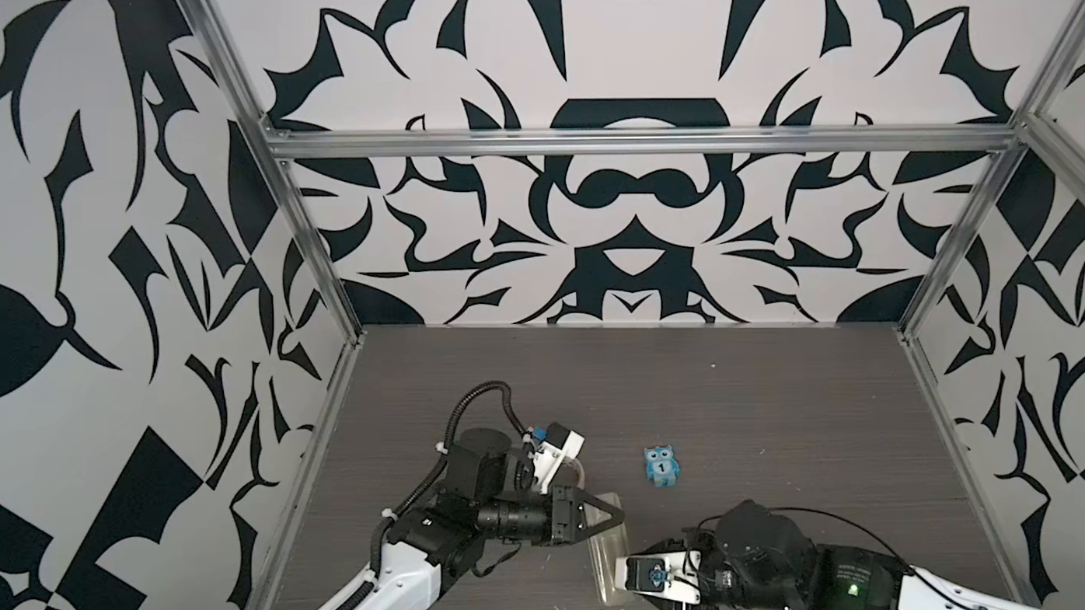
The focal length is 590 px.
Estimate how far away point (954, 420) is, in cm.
113.7
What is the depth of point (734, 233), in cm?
110.7
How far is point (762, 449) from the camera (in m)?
1.04
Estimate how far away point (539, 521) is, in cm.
67.7
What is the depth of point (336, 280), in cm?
116.6
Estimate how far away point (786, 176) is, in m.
1.02
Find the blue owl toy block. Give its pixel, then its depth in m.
(661, 463), 1.004 m
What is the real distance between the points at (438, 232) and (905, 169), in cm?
83.6
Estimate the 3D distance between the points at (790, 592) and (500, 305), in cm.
87.7
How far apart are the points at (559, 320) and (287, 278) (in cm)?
51.5
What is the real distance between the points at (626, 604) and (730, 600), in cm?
31.3
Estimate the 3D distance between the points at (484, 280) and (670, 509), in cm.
58.2
